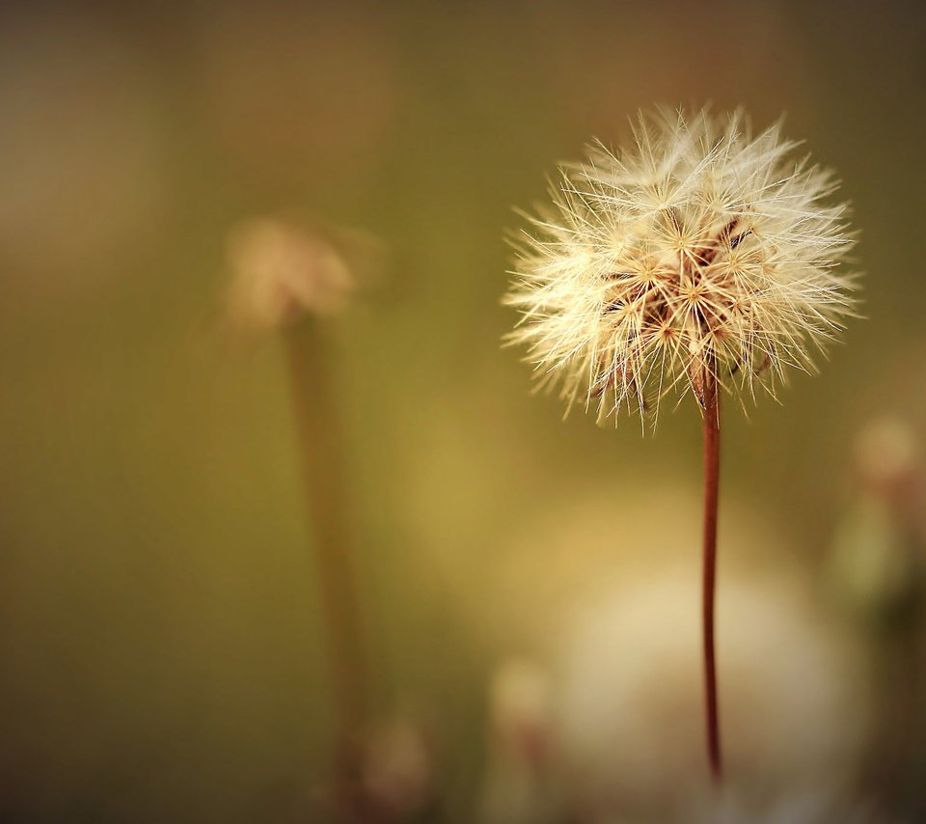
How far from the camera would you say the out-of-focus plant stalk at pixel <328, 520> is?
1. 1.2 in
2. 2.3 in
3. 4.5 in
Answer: 3.
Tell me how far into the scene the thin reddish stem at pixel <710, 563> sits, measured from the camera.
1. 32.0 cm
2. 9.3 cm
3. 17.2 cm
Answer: 2.
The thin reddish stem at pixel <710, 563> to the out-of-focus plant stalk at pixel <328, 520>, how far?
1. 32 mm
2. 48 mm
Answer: 2.
